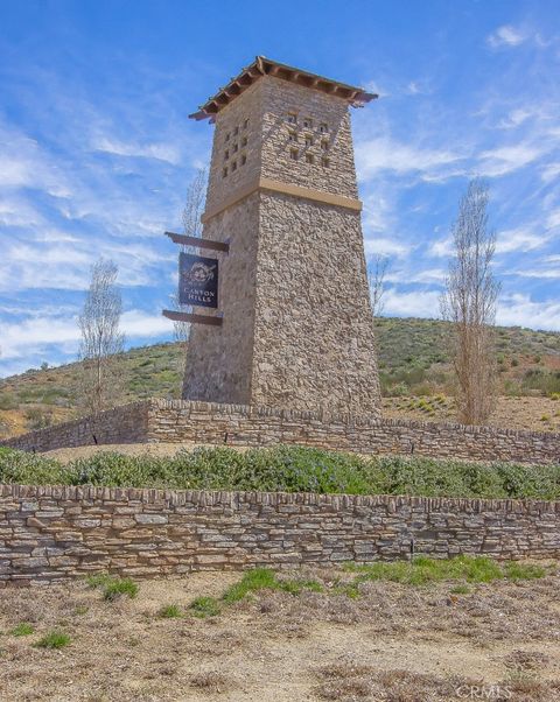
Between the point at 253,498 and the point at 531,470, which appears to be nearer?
the point at 253,498

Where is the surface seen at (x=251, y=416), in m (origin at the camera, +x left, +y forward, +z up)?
(0.61, 15.45, -1.41)

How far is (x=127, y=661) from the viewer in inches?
243

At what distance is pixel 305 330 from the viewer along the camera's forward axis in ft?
60.7

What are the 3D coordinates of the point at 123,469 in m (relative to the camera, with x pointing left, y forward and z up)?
(2.21, 10.19, -1.67)

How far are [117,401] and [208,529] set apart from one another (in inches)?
785

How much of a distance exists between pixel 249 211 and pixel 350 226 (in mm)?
2966

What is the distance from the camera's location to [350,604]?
8156mm

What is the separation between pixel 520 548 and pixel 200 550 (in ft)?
18.5

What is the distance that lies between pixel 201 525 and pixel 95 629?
2342 millimetres

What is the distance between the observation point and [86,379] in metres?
28.1

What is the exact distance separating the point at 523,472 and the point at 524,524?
8.87ft

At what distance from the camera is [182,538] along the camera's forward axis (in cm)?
902

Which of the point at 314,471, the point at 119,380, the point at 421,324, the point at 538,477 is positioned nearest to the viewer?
the point at 314,471

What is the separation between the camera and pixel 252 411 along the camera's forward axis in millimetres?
15484

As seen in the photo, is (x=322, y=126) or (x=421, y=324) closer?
(x=322, y=126)

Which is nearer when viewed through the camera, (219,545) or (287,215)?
(219,545)

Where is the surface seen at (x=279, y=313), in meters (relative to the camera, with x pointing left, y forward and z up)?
(0.01, 18.25, 0.96)

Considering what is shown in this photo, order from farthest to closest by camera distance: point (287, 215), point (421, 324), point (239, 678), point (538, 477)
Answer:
point (421, 324)
point (287, 215)
point (538, 477)
point (239, 678)

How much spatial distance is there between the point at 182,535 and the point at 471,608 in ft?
11.7

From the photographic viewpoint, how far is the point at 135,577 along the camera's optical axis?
8.69 m

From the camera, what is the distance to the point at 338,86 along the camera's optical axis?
2008cm

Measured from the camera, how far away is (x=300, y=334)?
18406mm
